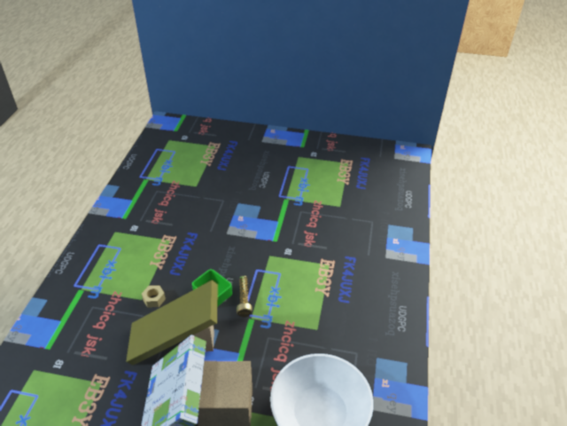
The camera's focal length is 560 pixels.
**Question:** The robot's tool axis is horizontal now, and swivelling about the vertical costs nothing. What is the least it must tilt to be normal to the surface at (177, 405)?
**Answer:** 41 degrees

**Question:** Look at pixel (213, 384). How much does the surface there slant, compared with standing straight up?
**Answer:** 90 degrees

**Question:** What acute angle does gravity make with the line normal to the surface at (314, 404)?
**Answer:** 0 degrees

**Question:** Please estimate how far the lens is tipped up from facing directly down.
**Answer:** 47 degrees

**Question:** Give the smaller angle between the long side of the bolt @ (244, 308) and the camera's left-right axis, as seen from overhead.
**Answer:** 86 degrees

